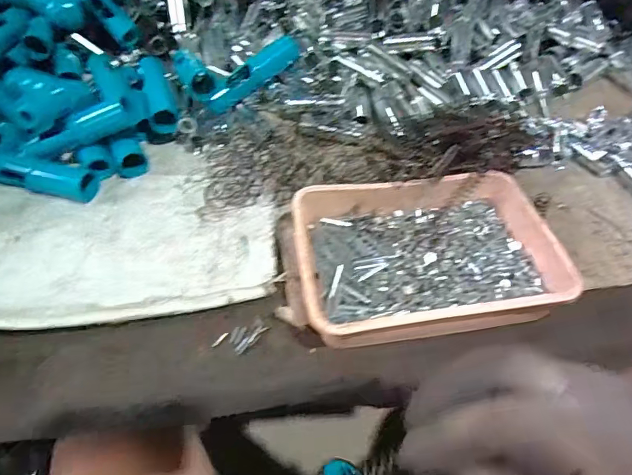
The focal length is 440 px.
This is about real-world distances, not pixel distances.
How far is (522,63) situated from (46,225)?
59.8cm

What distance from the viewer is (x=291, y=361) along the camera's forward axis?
1.061 feet

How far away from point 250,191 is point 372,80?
212 millimetres

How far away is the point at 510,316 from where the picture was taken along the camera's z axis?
327 mm

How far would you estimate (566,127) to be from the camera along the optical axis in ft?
1.62

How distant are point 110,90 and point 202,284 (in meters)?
0.26

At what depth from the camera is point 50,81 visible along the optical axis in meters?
0.46

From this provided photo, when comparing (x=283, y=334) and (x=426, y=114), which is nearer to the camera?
(x=283, y=334)

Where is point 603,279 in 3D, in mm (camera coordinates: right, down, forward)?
(244, 35, 371)

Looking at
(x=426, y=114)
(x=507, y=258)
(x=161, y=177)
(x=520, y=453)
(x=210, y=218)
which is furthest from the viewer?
(x=426, y=114)

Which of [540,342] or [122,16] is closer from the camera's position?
[540,342]

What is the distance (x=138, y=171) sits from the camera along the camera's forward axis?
0.45m

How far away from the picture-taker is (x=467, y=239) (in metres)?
0.38

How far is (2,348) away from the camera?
299 millimetres

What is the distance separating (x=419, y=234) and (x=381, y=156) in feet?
0.34

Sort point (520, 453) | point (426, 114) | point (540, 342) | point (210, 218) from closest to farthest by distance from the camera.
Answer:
point (520, 453)
point (540, 342)
point (210, 218)
point (426, 114)

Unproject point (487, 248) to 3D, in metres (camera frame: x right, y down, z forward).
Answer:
(0.148, 0.009, 0.377)

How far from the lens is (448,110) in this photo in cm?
51.0

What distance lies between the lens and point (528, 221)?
1.198 feet

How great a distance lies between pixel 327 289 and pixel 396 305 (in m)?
0.06

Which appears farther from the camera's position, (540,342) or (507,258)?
(507,258)

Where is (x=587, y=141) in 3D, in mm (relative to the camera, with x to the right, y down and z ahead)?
(295, -104, 475)

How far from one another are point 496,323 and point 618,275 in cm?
13.2
